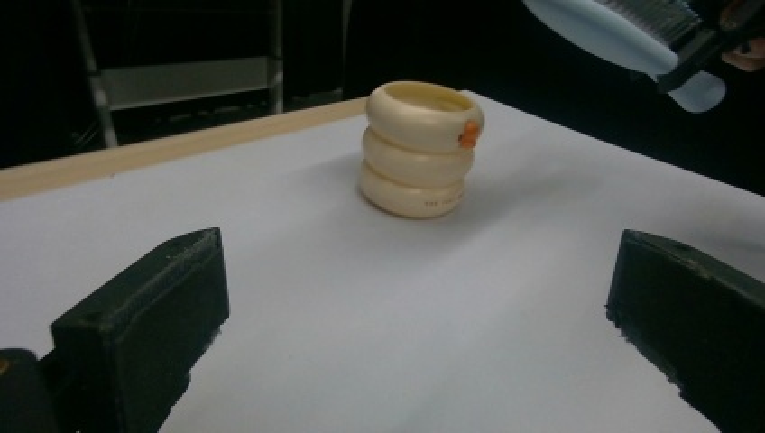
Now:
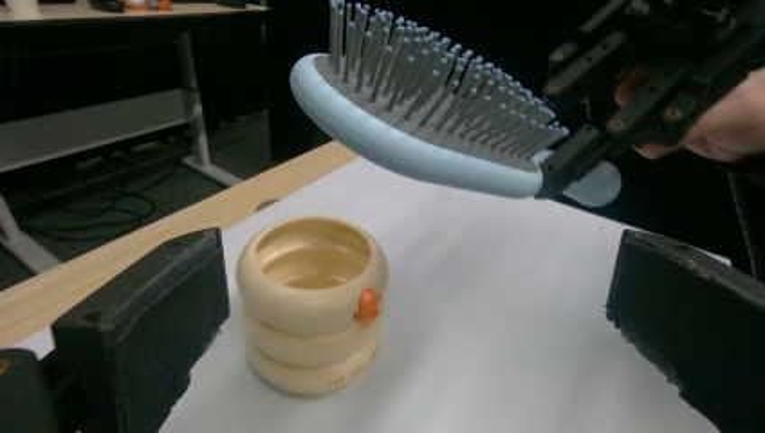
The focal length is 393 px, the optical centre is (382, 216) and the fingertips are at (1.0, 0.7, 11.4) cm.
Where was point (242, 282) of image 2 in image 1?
[372, 107]
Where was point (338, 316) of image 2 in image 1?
[446, 136]
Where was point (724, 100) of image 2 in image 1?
out of view
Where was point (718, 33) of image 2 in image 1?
out of view
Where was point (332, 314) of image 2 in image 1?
[442, 133]
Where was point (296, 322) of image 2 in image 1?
[412, 133]
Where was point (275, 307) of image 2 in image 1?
[398, 121]
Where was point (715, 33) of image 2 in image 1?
out of view
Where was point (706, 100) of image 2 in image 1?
out of view
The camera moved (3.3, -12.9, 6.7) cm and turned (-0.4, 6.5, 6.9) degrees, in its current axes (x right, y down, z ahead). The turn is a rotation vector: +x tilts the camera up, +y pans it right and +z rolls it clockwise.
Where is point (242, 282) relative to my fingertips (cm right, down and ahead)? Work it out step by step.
Match in image 1: (372, 107)
Lens distortion: small
Corrected for the turn = (372, 107) rotated by (0.4, -6.5, -6.9) degrees = (314, 108)
Shift in y = 108 - 282 = -174 px
Pixels from centre = 108 - 216 = -108 px
Depth = (focal length * move down - pixels from centre * move ahead) / shift = (393 * (-12.9) - (-108) * 6.7) / (-174) = (-5069.7 - (-723.6)) / (-174) = -4346.1 / (-174) = 25.0 cm
Right of the camera = (x - centre x) * depth / focal length = (242 - 382) * 25.0 / 393 = -8.9 cm
Down from the camera = (y - centre y) * depth / focal length = (282 - 216) * 25.0 / 393 = 4.2 cm
Offset = (right, down, depth) - fingertips = (-8.9, 4.2, 25.0) - (1.0, 0.7, 11.4) = (-9.9, 3.5, 13.6) cm
Between the fingers? no
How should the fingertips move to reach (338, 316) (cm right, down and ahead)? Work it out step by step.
Match in image 1: (446, 136)
Lens distortion: small
Corrected for the turn = (446, 136) rotated by (0.4, -6.5, -6.9) degrees = (391, 130)
Shift in y = 130 - 316 = -186 px
Pixels from centre = 130 - 216 = -86 px
Depth = (focal length * move down - pixels from centre * move ahead) / shift = (393 * (-12.9) - (-86) * 6.7) / (-186) = (-5069.7 - (-576.2)) / (-186) = -4493.5 / (-186) = 24.2 cm
Right of the camera = (x - centre x) * depth / focal length = (338 - 382) * 24.2 / 393 = -2.7 cm
Down from the camera = (y - centre y) * depth / focal length = (316 - 216) * 24.2 / 393 = 6.2 cm
Offset = (right, down, depth) - fingertips = (-2.7, 6.2, 24.2) - (1.0, 0.7, 11.4) = (-3.7, 5.5, 12.8) cm
Between the fingers? no
